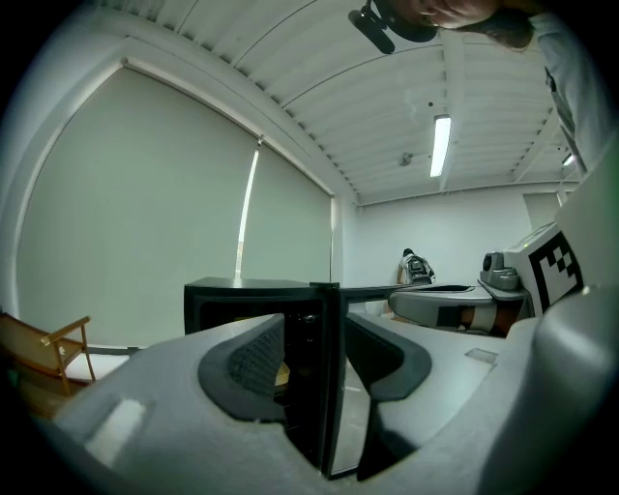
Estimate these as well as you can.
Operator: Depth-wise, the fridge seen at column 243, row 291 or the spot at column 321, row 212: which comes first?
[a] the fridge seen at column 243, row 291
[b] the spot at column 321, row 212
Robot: a
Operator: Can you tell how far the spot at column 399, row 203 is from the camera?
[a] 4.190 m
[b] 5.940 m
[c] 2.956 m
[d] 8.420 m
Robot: c
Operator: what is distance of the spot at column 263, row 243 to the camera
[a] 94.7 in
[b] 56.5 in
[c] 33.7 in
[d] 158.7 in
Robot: b
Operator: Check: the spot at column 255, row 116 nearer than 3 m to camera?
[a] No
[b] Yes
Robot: b
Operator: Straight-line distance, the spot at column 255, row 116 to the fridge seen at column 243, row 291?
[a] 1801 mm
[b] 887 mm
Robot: a
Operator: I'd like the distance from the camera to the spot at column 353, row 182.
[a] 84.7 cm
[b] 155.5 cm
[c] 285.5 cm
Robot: c
